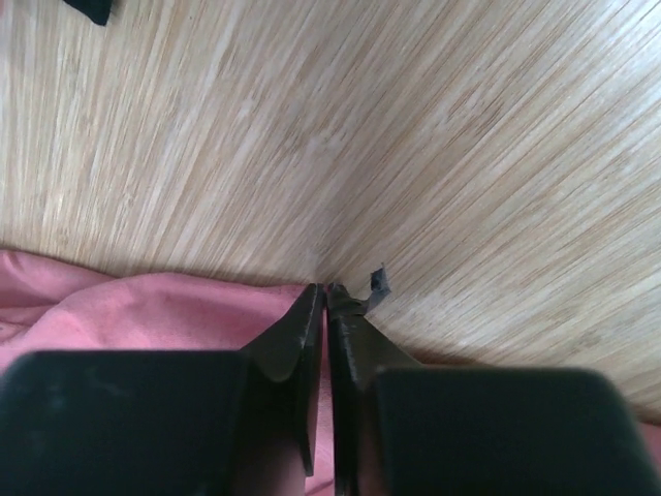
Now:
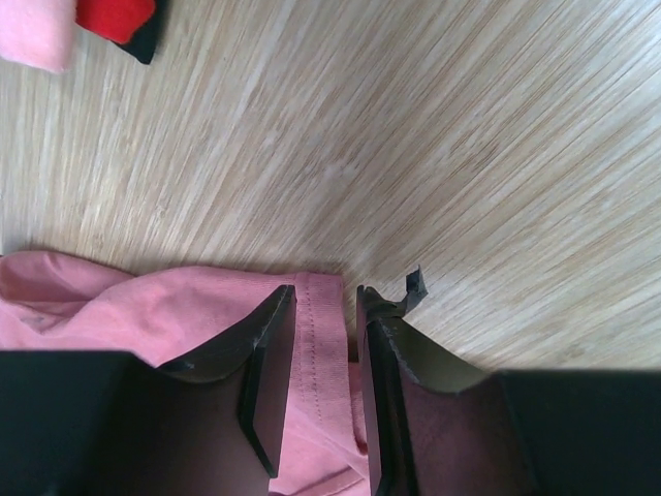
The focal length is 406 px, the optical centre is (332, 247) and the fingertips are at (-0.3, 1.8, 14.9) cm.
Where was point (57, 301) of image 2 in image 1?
[18, 306]
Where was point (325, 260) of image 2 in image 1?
[311, 247]
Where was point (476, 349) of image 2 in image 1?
[479, 342]
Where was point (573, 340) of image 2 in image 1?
[588, 327]
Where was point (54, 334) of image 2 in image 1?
[13, 346]
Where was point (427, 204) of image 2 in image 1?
[423, 177]
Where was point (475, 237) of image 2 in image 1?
[478, 213]
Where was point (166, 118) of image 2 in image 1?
[129, 91]
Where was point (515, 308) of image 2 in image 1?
[523, 293]
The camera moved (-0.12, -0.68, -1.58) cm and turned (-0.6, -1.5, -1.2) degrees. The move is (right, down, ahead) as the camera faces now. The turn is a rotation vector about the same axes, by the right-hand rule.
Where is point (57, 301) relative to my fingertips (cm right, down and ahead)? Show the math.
Same point in image 1: (18, 306)
Lens distortion: small
Corrected for the turn = (18, 306) rotated by (0.6, 1.5, 1.2) degrees = (34, 294)
Disparity in x = 34 - 57 = -23 px
Pixels from centre = 34 - 332 = -298 px
Depth = (focal length * move right - pixels from centre * move ahead) / disparity = (406 * (-0.12) - (-298) * (-1.58)) / (-23) = (-48.72 - 470.84) / (-23) = -519.56 / (-23) = 22.6 cm
Right of the camera: about -15.5 cm
Down from the camera: about 3.0 cm
Offset = (right, down, depth) - fingertips = (-15.5, 3.0, 22.6) - (-0.3, 1.8, 14.9) = (-15.2, 1.2, 7.7) cm
Is that point where the fingertips would close? no
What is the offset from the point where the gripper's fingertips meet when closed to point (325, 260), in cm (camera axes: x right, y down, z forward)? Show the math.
Same point in image 1: (311, 247)
Lens distortion: small
Corrected for the turn = (311, 247) rotated by (0.6, 1.5, 1.2) degrees = (322, 242)
Disparity in y = 242 - 260 = -18 px
Pixels from centre = 242 - 247 = -5 px
Depth = (focal length * move down - pixels from centre * move ahead) / disparity = (406 * (-0.68) - (-5) * (-1.58)) / (-18) = (-276.08 - 7.9) / (-18) = -283.98 / (-18) = 15.8 cm
Right of the camera = (x - centre x) * depth / focal length = (325 - 332) * 15.8 / 406 = -0.3 cm
Down from the camera = (y - centre y) * depth / focal length = (260 - 247) * 15.8 / 406 = 0.5 cm
Offset = (right, down, depth) - fingertips = (-0.3, 0.5, 15.8) - (-0.3, 1.8, 14.9) = (0.0, -1.3, 0.9) cm
Is that point where the fingertips would close? no
